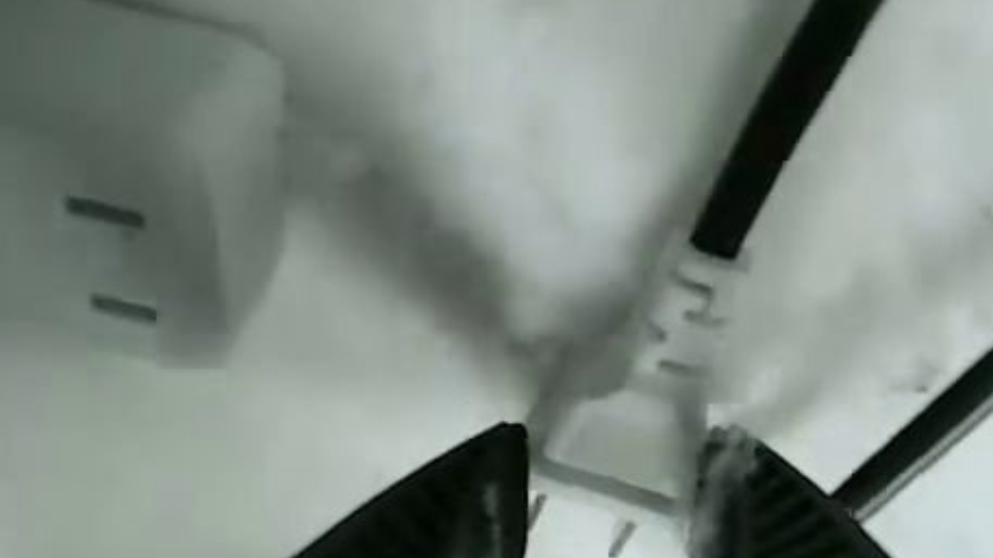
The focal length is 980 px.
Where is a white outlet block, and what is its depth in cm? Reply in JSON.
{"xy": [55, 181], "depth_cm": 9.1}
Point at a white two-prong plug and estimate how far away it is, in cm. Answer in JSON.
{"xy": [635, 426], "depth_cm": 12.2}
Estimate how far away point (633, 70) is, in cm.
9.7
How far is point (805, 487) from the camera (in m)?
0.116
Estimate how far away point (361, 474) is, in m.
0.152
